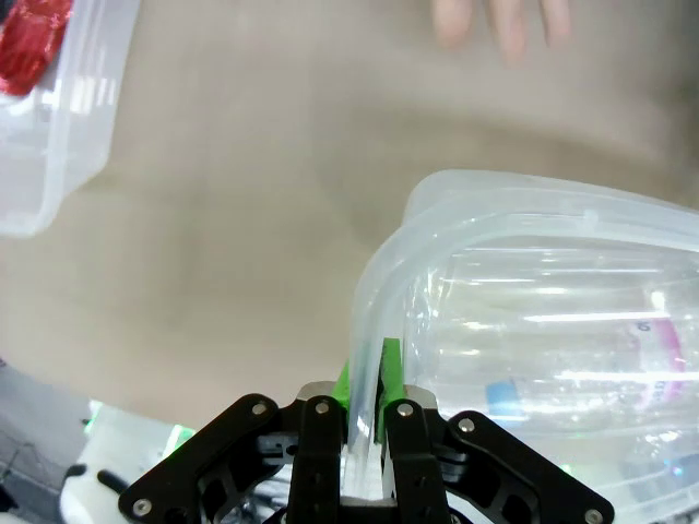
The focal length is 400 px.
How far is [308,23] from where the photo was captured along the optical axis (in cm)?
24.1

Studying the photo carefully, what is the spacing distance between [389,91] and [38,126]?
0.310 meters

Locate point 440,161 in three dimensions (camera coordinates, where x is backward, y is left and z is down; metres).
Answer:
(-0.278, -0.067, -0.078)

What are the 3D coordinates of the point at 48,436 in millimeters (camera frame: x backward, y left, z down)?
(-1577, 1649, 923)

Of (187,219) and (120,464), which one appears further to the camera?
(120,464)

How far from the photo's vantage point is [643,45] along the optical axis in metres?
0.228

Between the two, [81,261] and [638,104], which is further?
[81,261]

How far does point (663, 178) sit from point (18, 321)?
69.5 centimetres

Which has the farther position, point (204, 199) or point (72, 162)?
point (204, 199)

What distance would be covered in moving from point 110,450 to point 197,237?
1.186 ft

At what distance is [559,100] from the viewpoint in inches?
10.06

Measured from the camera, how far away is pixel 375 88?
25.9 cm

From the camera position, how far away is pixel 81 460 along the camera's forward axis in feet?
1.321

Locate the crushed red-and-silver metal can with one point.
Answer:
(33,45)

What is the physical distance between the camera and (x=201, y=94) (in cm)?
26.1

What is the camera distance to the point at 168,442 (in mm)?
509

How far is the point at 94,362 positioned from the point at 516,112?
1.539 ft

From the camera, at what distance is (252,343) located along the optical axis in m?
0.343
